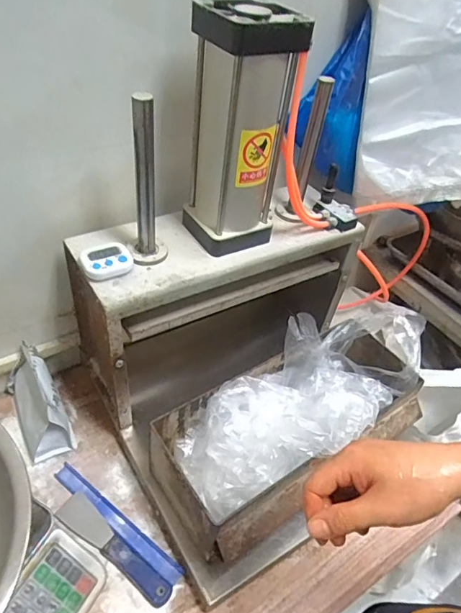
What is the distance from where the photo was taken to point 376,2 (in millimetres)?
760

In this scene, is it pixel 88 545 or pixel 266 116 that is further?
pixel 88 545

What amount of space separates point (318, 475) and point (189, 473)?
328 millimetres

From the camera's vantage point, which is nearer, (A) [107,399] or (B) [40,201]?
(B) [40,201]

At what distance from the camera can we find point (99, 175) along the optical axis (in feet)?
2.336

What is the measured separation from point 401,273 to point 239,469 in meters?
0.788

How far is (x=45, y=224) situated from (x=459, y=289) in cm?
96.1

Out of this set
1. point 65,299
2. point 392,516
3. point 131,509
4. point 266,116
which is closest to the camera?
point 392,516

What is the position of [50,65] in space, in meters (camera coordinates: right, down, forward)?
(-0.241, -0.323, 0.607)

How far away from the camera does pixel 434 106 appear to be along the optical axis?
848 mm

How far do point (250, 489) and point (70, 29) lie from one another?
654mm

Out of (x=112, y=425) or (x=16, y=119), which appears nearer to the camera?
(x=16, y=119)

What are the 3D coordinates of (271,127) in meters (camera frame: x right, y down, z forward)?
(0.055, -0.239, 0.610)

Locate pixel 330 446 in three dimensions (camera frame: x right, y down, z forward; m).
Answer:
(0.135, 0.188, 0.614)

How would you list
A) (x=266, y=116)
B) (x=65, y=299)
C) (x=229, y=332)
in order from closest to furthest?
(x=266, y=116), (x=65, y=299), (x=229, y=332)

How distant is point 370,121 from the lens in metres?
0.819

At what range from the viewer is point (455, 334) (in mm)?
1132

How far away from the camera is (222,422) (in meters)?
0.649

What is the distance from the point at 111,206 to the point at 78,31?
24.8cm

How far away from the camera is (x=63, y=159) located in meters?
0.688

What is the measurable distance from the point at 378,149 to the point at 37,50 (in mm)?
591

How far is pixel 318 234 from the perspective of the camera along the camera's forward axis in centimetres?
78.8

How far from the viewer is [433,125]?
0.864 metres
